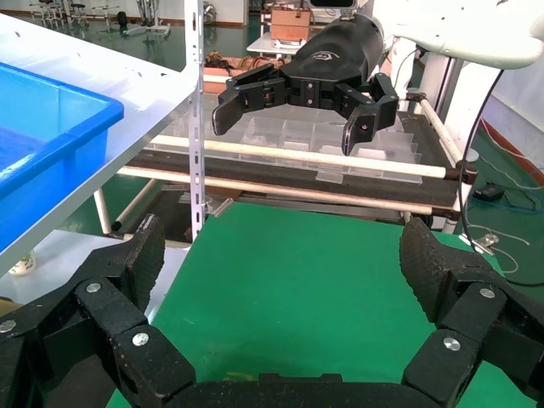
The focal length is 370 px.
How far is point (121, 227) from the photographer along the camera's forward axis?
4.734 feet

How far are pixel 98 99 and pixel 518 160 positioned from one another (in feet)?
12.278

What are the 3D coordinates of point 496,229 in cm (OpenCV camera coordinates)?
(146.5, 17.0, 242.4)

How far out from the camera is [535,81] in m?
3.267

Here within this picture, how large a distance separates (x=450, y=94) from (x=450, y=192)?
3.756 ft

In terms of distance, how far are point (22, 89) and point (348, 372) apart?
0.528m

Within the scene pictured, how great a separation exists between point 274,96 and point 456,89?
1745 mm

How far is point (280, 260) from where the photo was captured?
709 mm

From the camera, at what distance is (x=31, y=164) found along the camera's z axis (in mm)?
252

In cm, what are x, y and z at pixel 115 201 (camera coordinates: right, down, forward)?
(-83.2, -1.1, 194.0)

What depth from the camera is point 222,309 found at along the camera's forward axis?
0.594 meters

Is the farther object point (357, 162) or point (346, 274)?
point (357, 162)

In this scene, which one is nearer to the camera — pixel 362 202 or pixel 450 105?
pixel 362 202

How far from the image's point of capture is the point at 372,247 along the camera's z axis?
766 mm

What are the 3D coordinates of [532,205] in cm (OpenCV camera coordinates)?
(190.6, 1.0, 272.4)

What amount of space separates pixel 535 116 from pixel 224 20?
4228 mm

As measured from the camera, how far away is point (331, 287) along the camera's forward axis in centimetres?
66.2

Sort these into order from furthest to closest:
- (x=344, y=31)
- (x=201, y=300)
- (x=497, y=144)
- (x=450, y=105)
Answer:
(x=497, y=144) → (x=450, y=105) → (x=201, y=300) → (x=344, y=31)

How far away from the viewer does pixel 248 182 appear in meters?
1.011

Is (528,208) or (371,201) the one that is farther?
(528,208)

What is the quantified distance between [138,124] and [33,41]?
33.3cm

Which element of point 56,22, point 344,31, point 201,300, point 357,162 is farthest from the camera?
point 56,22

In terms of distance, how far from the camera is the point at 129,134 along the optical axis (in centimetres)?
43.8
